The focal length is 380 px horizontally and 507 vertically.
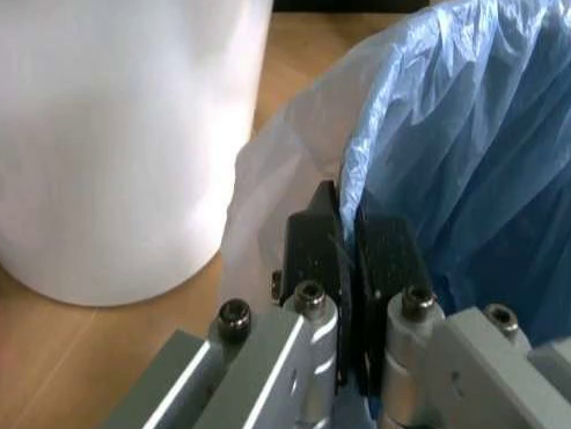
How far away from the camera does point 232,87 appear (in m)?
0.370

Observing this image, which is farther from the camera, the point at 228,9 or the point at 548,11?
the point at 228,9

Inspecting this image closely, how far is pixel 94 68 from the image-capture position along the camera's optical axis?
0.284 metres

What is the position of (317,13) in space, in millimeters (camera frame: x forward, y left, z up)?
(959, -87, 394)

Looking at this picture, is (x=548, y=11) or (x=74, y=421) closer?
(x=548, y=11)

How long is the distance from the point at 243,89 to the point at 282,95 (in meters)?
0.371

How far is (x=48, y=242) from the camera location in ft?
1.297

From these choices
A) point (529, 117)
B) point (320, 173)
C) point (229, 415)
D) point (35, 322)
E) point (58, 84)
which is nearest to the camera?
point (229, 415)

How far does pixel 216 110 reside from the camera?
1.201 feet

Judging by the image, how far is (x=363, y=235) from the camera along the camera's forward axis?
0.107 m

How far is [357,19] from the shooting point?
99.2 centimetres

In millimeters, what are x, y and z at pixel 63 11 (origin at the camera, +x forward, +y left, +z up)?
(255, 148, 102)

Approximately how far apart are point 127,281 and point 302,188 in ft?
1.165

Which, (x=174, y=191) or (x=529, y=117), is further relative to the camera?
(x=174, y=191)

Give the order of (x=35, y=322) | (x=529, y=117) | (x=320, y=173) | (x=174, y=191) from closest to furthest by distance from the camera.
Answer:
1. (x=320, y=173)
2. (x=529, y=117)
3. (x=174, y=191)
4. (x=35, y=322)

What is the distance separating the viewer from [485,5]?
15.4 cm

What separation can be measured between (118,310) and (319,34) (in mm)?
675

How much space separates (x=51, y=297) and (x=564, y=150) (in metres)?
0.509

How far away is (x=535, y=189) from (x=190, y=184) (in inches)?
12.38

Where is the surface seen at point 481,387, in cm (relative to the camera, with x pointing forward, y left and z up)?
(6.6, -3.6, -2.4)

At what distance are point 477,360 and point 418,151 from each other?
13.2cm

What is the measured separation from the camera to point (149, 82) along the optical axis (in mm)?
305

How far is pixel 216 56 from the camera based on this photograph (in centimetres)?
32.9
